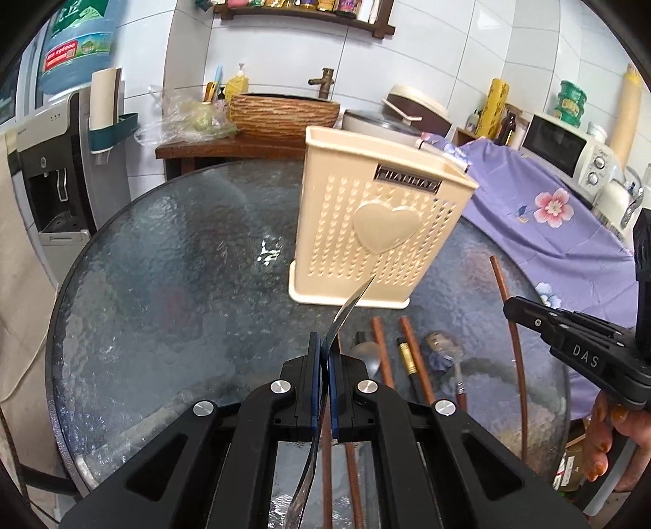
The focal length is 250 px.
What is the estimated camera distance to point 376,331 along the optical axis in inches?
9.31

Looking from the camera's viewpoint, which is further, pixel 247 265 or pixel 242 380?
pixel 247 265

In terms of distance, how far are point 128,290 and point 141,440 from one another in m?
0.163

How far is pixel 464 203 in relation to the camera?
18.0cm

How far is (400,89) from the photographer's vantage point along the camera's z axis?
0.792 meters

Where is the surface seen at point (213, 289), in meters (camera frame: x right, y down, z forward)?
(-0.116, 0.016, 0.242)

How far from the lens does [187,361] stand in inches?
7.05

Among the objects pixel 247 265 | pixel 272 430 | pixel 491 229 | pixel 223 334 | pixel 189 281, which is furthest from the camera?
pixel 491 229

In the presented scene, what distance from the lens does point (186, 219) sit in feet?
1.058

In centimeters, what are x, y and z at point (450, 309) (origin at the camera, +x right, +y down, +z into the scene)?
(15.9, 4.5, 28.8)

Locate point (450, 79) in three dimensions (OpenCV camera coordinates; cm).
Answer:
(64.1, -99.7, 86.2)

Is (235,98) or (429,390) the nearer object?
(429,390)

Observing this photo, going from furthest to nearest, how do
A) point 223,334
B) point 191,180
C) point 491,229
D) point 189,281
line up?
point 491,229
point 191,180
point 189,281
point 223,334

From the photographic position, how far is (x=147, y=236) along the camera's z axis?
0.917ft

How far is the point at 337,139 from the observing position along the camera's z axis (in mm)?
203

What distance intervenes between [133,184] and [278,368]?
92.3 centimetres

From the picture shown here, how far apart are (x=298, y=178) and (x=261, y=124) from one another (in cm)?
32.2

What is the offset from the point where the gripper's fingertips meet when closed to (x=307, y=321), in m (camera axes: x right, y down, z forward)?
(-0.017, 0.011, 0.106)

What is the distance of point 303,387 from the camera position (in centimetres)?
8.1

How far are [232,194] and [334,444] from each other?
397 mm

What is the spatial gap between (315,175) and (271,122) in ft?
2.059

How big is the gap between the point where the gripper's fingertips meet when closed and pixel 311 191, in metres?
0.102

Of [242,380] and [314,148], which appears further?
[242,380]

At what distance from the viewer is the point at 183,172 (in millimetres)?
667

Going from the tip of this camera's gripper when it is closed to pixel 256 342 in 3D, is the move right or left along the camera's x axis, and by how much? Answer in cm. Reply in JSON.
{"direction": "left", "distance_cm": 6.1}

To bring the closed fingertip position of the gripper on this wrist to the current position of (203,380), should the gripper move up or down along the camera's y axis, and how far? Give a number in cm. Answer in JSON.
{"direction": "down", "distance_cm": 5.1}

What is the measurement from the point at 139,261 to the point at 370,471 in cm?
32.4
